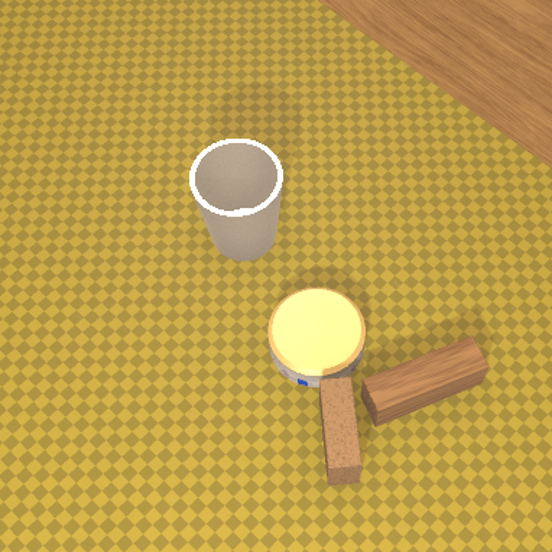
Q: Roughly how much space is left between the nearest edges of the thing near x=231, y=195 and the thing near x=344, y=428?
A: approximately 15 centimetres
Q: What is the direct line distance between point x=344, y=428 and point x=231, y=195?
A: approximately 26 centimetres
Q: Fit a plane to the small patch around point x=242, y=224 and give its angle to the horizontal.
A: approximately 85 degrees
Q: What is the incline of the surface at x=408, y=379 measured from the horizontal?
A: approximately 0 degrees
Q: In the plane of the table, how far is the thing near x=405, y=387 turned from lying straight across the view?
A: approximately 22 degrees
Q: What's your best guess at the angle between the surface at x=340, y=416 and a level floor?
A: approximately 0 degrees
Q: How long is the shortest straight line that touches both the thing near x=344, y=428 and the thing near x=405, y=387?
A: approximately 1 centimetre
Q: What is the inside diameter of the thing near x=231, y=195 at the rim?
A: approximately 7 centimetres
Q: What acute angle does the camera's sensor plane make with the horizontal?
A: approximately 28 degrees
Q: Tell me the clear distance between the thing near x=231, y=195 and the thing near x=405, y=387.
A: approximately 16 centimetres
